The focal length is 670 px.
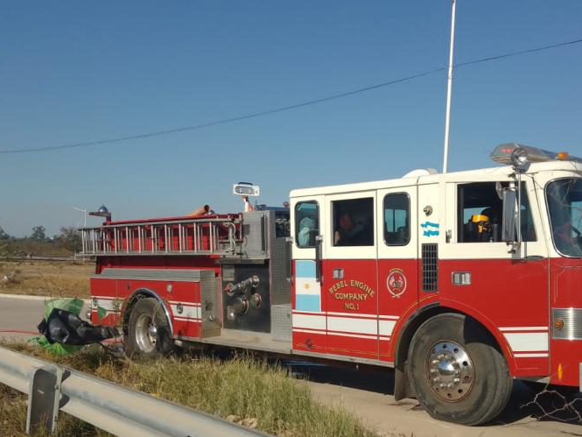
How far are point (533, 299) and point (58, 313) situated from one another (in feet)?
18.9

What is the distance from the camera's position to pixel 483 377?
6322 mm

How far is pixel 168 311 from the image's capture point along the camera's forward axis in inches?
396

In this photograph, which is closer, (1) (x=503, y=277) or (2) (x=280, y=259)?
(1) (x=503, y=277)

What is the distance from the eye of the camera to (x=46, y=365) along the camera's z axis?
219 inches

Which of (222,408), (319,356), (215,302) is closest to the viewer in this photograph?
(222,408)

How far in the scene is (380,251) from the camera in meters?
7.37

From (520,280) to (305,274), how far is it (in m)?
2.83

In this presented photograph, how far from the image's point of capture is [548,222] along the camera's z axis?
612cm

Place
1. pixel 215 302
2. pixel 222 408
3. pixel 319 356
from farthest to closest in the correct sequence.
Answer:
1. pixel 215 302
2. pixel 319 356
3. pixel 222 408

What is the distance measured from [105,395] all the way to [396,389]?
3.43 m

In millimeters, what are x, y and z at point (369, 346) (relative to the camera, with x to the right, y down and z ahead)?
(883, 1431, 7408)

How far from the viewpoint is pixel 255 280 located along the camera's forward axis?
9.13 m

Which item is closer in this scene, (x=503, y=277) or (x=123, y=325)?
(x=503, y=277)

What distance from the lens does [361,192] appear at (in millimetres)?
7623

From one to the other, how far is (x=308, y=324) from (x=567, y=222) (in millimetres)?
3335

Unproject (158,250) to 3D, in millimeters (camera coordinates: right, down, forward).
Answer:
(-2048, 504, 10464)

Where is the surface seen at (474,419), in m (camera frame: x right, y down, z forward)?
(1.77, 1.95, 6.34)

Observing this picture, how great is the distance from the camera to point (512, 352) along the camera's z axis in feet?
20.2

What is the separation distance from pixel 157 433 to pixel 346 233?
4005 mm

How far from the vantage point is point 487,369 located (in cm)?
630

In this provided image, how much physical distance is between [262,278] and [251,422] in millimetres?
3376
